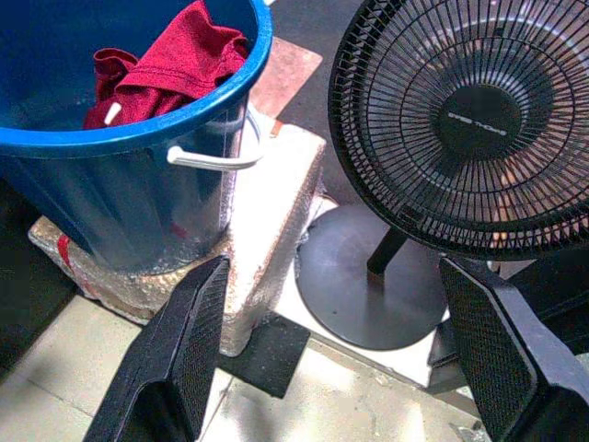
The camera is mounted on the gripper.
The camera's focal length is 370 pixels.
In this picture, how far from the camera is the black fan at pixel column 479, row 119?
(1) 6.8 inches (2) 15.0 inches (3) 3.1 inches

(2)

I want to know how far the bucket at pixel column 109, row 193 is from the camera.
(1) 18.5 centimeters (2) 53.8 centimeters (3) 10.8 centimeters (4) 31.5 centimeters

(4)

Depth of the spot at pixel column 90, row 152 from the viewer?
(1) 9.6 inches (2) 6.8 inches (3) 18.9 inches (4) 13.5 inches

(1)

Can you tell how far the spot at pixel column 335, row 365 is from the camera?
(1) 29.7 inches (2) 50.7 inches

(1)

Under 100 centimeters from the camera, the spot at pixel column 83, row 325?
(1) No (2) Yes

(2)

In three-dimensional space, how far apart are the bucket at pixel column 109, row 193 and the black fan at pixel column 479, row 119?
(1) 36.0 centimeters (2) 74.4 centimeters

(1)

